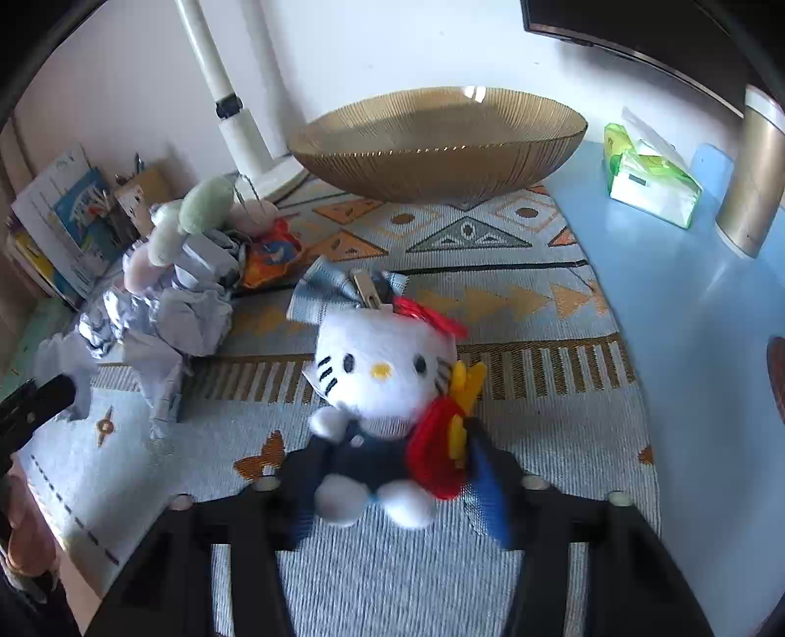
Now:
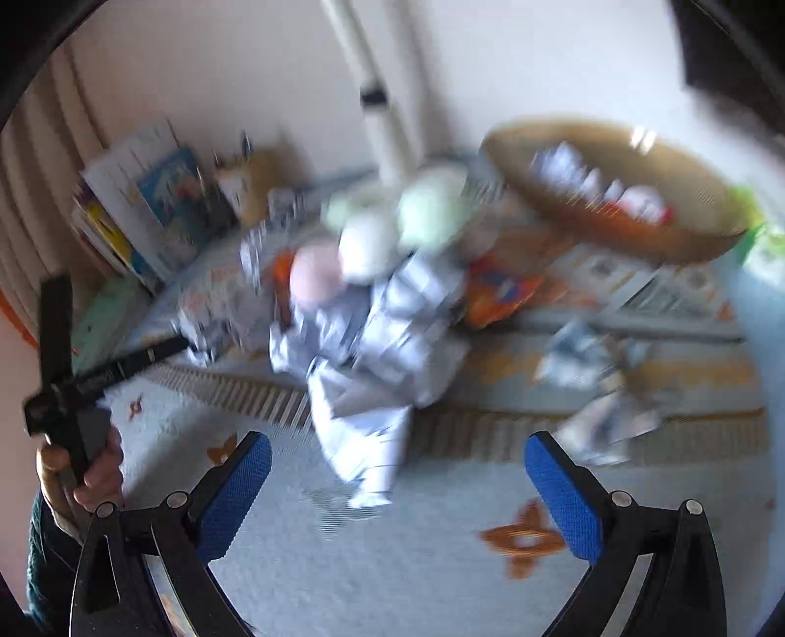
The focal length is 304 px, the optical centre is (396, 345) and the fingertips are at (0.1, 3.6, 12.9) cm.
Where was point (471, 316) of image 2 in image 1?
[246, 279]
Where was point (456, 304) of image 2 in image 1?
[234, 271]
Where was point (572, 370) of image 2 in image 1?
[316, 310]
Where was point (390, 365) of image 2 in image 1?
[166, 326]
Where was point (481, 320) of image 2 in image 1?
[254, 282]
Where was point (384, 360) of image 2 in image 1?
[163, 324]
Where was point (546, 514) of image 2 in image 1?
[284, 443]
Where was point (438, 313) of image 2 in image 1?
[216, 280]
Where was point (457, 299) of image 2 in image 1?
[233, 267]
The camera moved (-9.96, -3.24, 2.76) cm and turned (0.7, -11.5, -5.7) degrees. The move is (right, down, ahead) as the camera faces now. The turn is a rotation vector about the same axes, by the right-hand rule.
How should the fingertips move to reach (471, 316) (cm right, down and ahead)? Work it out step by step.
Match in image 1: (246, 279)
Lens distortion: too large to triangulate
Depth ≈ 17.1 cm
Right of the camera = (x − centre x) × depth ÷ focal length = (471 − 396) × 17.1 ÷ 304 = 4.2 cm
Down from the camera = (y − centre y) × depth ÷ focal length = (316 − 345) × 17.1 ÷ 304 = -1.6 cm
Offset = (right, down, depth) − fingertips = (4.2, -1.6, 17.1) − (0.1, 3.6, 12.9) = (4.1, -5.2, 4.2) cm
Would the fingertips close on that exact spot? no
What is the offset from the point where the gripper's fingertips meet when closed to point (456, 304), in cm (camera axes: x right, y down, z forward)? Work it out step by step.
Match in image 1: (234, 271)
Lens distortion: too large to triangulate
Depth ≈ 16.6 cm
Right of the camera = (x − centre x) × depth ÷ focal length = (456 − 396) × 16.6 ÷ 304 = 3.3 cm
Down from the camera = (y − centre y) × depth ÷ focal length = (304 − 345) × 16.6 ÷ 304 = -2.2 cm
Offset = (right, down, depth) − fingertips = (3.3, -2.2, 16.6) − (0.1, 3.6, 12.9) = (3.2, -5.8, 3.7) cm
Would the fingertips close on that exact spot? no
